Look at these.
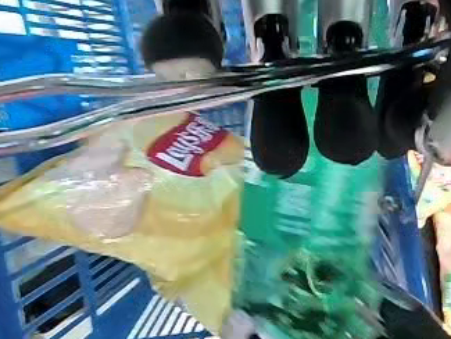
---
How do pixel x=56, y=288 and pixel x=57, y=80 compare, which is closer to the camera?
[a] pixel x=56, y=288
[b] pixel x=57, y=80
b
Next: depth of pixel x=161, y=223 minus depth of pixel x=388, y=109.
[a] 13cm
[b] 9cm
a
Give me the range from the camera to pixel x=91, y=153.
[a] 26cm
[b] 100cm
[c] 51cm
a
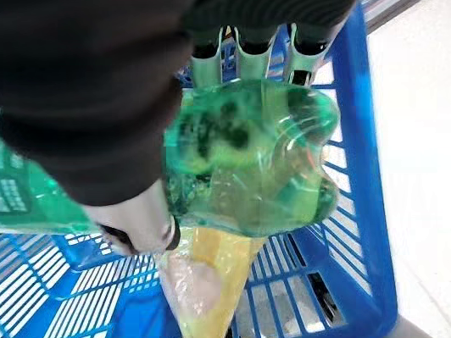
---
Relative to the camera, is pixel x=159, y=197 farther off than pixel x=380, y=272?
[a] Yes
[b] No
b
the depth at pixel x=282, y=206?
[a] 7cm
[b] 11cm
b
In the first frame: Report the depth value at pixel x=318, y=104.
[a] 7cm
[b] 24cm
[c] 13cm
c
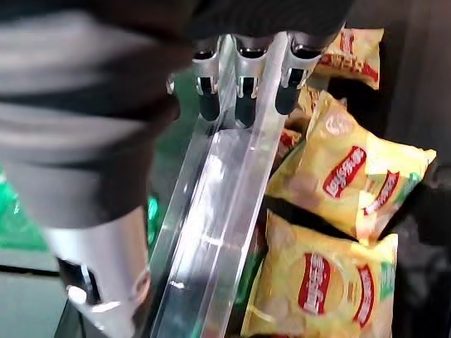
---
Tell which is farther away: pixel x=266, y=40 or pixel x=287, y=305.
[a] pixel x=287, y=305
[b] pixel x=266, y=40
a
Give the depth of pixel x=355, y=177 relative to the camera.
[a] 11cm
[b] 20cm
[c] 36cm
c
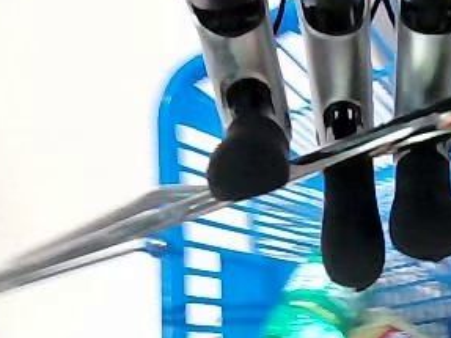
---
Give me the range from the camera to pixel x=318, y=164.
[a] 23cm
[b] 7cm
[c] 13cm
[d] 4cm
c
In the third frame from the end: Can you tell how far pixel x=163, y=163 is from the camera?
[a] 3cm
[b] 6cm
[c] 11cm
c
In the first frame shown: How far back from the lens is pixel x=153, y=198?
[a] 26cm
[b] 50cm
a
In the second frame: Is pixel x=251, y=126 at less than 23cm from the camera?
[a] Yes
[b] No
a
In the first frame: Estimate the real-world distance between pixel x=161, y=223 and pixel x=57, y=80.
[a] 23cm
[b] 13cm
b
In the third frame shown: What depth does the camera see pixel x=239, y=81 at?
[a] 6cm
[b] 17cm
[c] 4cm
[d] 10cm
b
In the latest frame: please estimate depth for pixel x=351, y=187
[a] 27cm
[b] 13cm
b
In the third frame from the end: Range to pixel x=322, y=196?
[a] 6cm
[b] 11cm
b
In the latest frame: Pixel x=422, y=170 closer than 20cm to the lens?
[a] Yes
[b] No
a
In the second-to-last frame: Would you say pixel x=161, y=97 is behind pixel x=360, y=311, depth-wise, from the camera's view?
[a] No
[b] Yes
a
